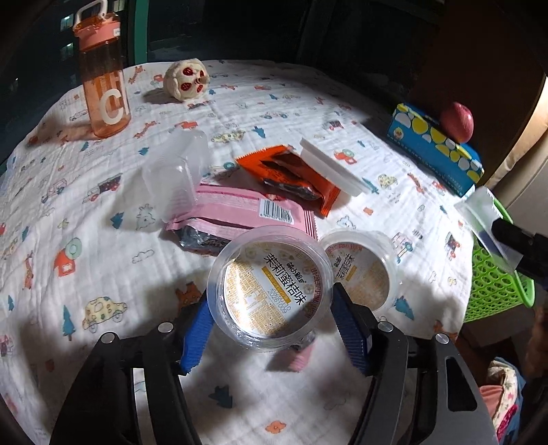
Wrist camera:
The distance from the small plush toy at (186, 79) to the orange wrapper at (291, 174) is 11.1 inches.
The depth of the surface at (210, 322) is 4.0 inches.
From the lens, the small plush toy at (186, 79) is about 10.7 inches away.
The orange wrapper at (291, 174) sits 7.8 inches from the camera.
The camera's distance to the table at (422, 251) comes out to 8.1 inches.
The camera's distance to the pink wrapper at (239, 213) comes out to 6.7 inches.
The camera is separated from the white lid at (328, 164) by 6.9 inches.
The surface at (327, 302) appears at a camera distance of 4.3 inches.
